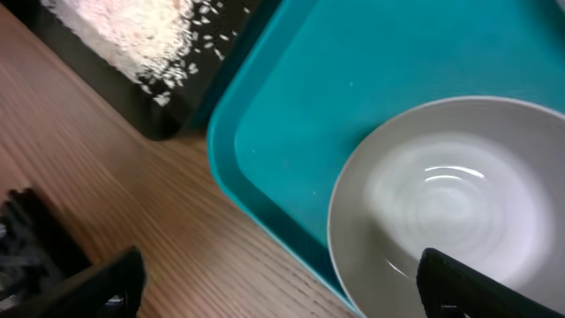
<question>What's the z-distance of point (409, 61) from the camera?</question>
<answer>6.8 in</answer>
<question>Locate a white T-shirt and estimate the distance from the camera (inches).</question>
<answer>I can't spot any white T-shirt.</answer>
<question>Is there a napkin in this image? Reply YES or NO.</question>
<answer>NO</answer>
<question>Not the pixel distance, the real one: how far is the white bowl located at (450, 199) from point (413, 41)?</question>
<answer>3.8 in</answer>
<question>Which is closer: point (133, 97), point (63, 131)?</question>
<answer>point (133, 97)</answer>
